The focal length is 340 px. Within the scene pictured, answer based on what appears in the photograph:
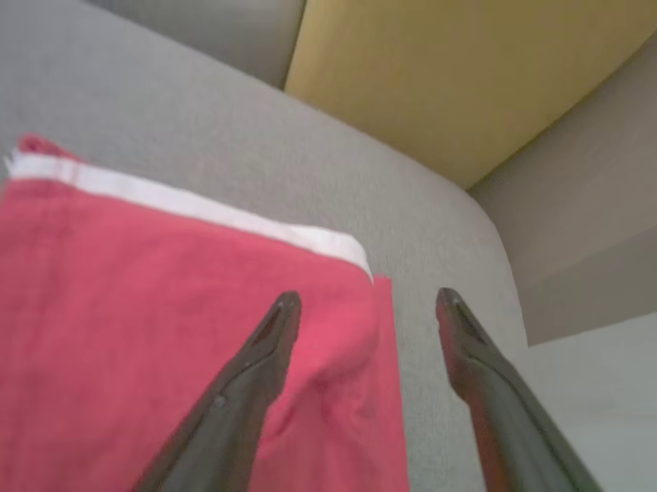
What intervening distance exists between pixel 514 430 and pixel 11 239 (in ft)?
0.454

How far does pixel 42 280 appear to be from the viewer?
10.0cm

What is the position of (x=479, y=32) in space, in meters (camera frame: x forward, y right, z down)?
(0.324, 0.145, -0.207)

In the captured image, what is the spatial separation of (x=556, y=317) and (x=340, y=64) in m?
0.466

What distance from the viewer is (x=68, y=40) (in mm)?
238

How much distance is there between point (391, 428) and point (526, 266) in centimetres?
32.8

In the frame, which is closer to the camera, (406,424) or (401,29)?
(406,424)

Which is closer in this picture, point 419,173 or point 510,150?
point 419,173

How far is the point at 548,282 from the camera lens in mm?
385

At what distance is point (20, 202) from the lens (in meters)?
0.111

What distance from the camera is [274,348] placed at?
84mm

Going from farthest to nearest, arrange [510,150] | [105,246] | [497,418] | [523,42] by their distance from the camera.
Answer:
1. [510,150]
2. [523,42]
3. [105,246]
4. [497,418]

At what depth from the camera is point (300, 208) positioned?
0.248 meters

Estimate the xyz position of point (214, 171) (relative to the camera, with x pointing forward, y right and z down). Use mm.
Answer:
(231, -73, -48)

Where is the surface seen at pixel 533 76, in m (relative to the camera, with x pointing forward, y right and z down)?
(0.353, 0.221, -0.183)

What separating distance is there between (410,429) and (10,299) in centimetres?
20.3

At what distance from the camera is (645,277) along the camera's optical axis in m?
0.366

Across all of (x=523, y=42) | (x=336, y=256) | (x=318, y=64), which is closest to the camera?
(x=336, y=256)

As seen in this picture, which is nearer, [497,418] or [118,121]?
[497,418]

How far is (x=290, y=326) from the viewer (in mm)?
94

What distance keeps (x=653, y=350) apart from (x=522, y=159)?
0.359m

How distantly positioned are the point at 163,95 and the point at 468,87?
0.304 meters

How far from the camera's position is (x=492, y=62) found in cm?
34.5
